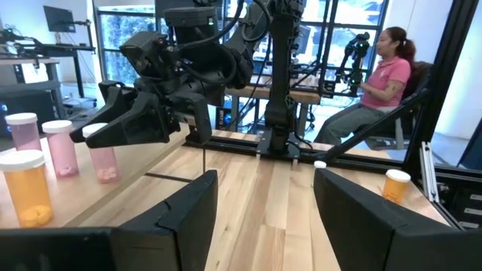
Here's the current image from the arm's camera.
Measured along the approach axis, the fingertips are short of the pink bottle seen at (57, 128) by 15 cm.
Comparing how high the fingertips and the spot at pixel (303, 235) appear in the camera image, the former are higher.
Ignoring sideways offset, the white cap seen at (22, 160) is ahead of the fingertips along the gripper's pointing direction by 7 cm.
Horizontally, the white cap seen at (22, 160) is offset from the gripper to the left.
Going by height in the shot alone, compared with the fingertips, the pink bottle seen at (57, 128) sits higher.
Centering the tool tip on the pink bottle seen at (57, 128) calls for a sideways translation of 21 cm left.
